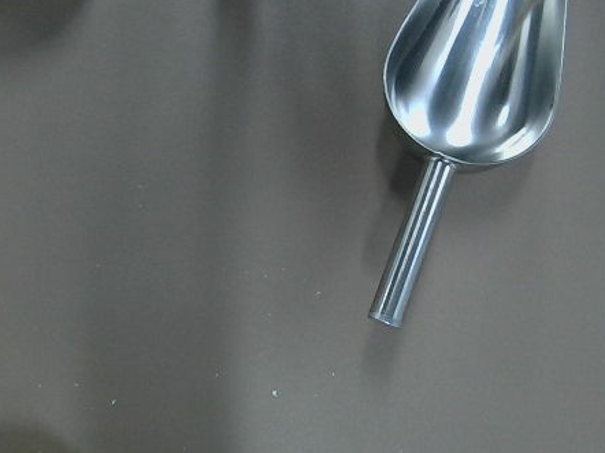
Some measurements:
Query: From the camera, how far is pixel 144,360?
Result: 38.1 centimetres.
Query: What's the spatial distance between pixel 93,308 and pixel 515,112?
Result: 27.4 centimetres.
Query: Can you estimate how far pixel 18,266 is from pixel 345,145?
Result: 21.3 centimetres.
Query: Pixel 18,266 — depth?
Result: 38.4 centimetres.
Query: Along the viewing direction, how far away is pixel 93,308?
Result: 38.3 centimetres.
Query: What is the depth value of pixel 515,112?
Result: 36.5 centimetres.
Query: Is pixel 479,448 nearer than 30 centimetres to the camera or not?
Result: Nope.
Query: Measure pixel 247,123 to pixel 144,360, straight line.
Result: 15.8 centimetres.
